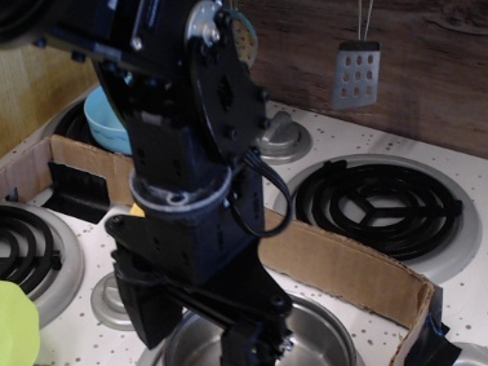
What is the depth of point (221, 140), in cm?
27.9
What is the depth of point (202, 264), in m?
0.319
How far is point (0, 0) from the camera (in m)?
0.179
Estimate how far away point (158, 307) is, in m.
0.381
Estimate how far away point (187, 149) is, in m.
0.279
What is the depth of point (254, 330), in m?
0.326
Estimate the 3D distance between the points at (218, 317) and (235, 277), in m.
0.023
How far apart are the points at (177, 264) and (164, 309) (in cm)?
6.4
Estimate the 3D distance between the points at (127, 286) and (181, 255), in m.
0.052
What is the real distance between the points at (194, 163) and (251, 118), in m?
0.030
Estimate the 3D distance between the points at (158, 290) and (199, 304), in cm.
2.8
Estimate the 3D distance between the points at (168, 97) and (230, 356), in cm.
11.3
